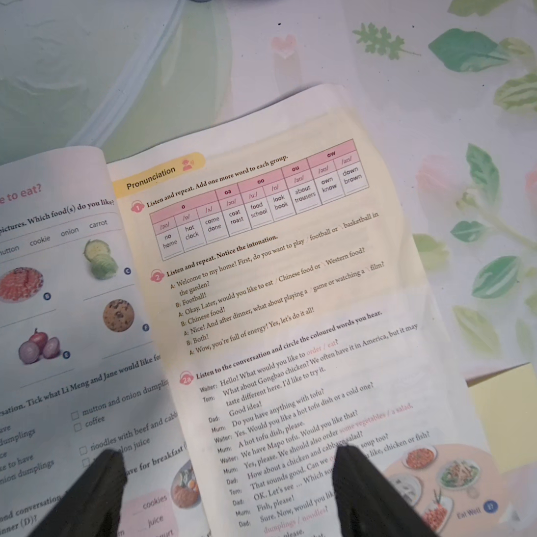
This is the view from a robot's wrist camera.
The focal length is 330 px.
The gripper needs to line up with the open book seen at <279, 281>; what side-to-side move does that take? Give it in cm. 2.8 centimeters to the right.
Forward gap along the gripper's axis between gripper tips and the open book seen at <279, 281>? Give it in cm. 10.9 centimeters.
